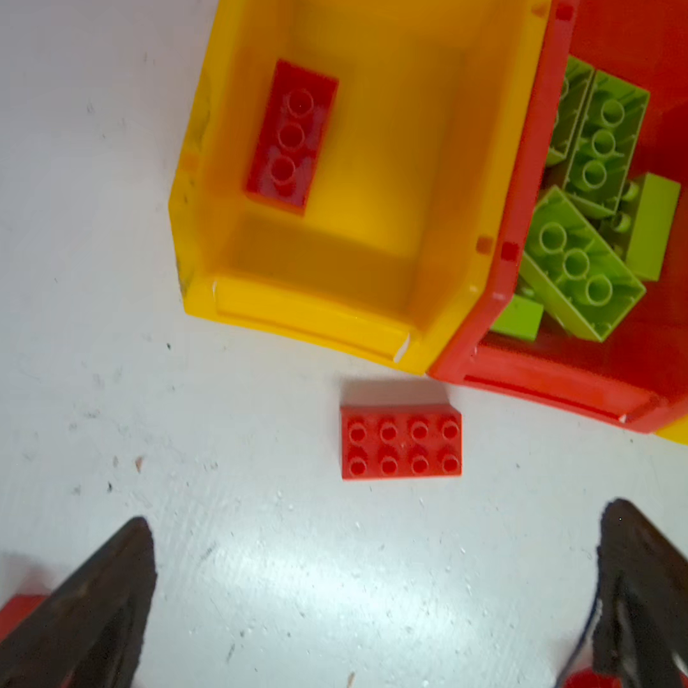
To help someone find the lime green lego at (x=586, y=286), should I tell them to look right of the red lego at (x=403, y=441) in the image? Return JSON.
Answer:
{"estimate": "yes"}
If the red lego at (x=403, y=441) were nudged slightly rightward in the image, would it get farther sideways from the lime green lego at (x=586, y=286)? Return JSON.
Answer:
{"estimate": "no"}
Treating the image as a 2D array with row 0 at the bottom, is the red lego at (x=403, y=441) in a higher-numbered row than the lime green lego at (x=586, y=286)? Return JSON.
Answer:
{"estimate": "no"}
